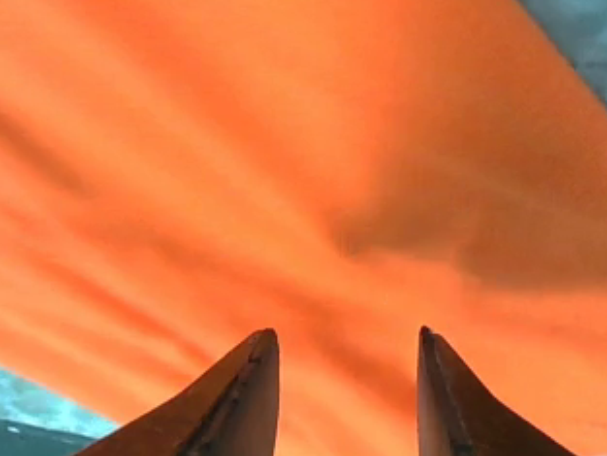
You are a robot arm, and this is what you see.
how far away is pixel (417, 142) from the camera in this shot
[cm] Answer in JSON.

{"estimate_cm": 12.9}

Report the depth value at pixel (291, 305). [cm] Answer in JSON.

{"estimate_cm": 18.2}

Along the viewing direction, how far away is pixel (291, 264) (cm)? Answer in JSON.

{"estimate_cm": 16.8}

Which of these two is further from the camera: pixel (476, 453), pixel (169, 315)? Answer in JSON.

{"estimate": "pixel (169, 315)"}

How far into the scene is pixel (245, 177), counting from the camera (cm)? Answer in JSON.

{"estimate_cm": 14.9}

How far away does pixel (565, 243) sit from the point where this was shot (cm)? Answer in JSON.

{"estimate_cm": 13.6}

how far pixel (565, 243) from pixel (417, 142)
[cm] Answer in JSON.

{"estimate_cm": 3.4}

